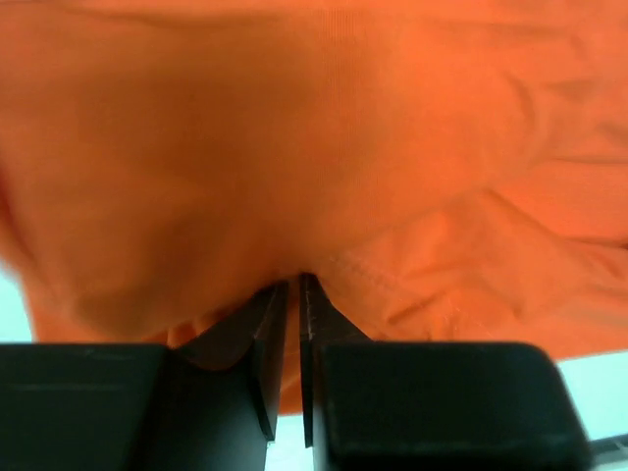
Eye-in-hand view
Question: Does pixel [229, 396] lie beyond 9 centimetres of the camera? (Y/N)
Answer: N

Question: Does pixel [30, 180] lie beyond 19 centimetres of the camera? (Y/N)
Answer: N

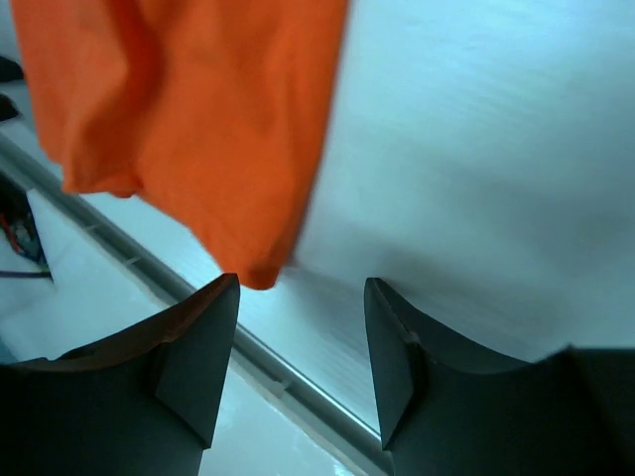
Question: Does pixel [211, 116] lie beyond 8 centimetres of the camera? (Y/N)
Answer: Y

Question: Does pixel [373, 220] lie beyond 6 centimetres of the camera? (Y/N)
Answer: Y

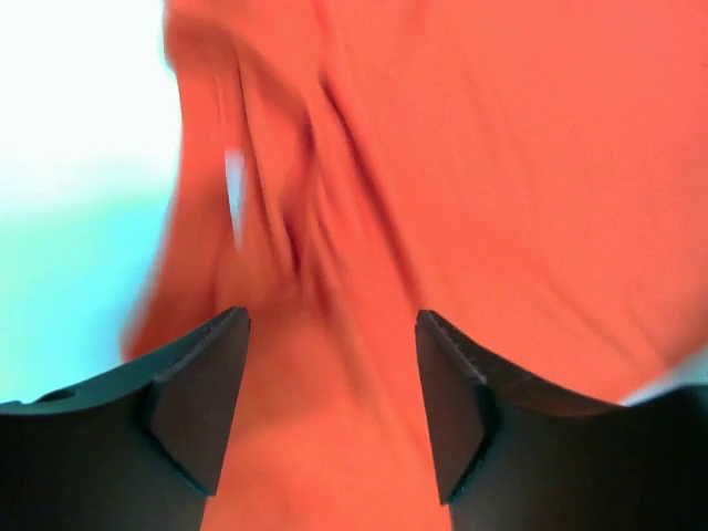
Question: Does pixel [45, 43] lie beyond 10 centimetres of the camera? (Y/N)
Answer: Y

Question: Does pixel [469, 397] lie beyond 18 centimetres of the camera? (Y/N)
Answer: N

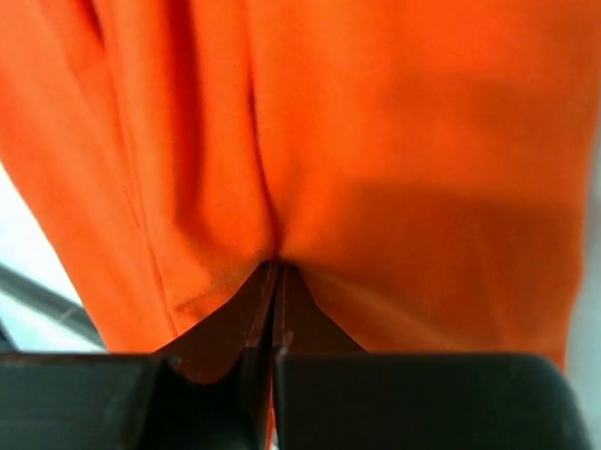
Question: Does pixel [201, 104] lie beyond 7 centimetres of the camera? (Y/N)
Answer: Y

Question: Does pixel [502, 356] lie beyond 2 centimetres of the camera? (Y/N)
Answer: Y

